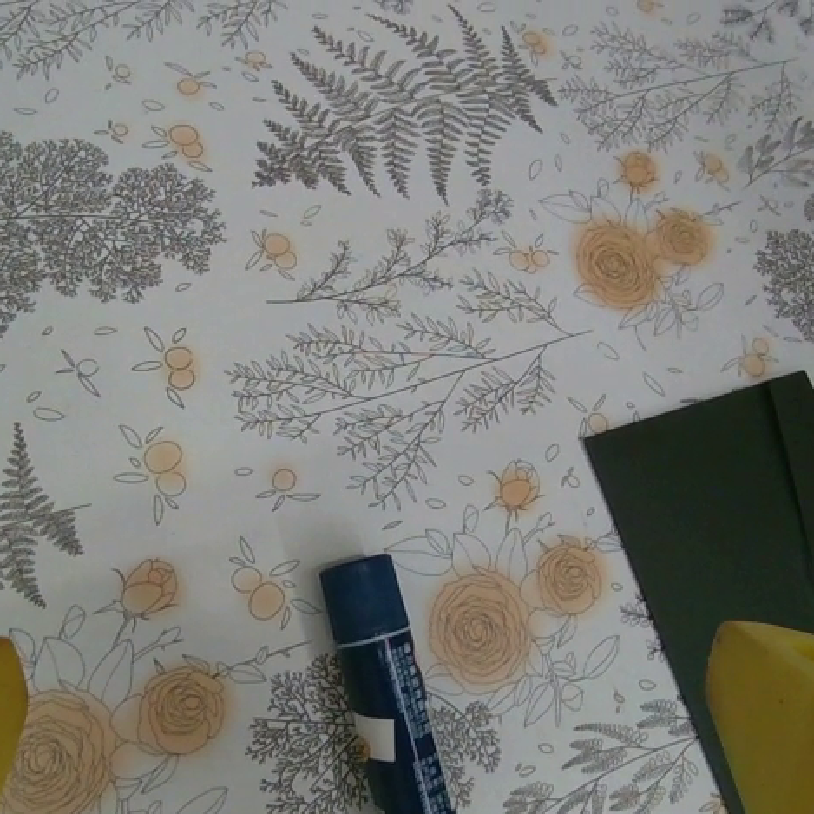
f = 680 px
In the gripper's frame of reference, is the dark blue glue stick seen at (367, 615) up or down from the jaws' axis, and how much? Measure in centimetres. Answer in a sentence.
For the arm to point straight at the dark blue glue stick seen at (367, 615), its up/down shift in the end effector's frame is 7.7 cm down.
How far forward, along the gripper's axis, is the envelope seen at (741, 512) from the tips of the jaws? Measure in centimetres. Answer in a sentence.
The approach depth from the fingertips to the envelope seen at (741, 512) is about 16.5 cm.
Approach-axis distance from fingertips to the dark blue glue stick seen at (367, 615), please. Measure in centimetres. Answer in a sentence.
The forward distance from the fingertips along the tool axis to the dark blue glue stick seen at (367, 615) is 9.5 cm.
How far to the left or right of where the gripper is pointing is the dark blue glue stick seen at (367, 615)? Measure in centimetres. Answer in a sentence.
The left-right offset of the dark blue glue stick seen at (367, 615) with respect to the end effector is 0.4 cm to the right.
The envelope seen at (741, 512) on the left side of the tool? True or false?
false
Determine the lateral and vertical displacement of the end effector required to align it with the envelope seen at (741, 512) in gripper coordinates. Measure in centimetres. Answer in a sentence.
To center the envelope seen at (741, 512) on the tool axis, the gripper moves 16.2 cm to the right and 8.6 cm down.
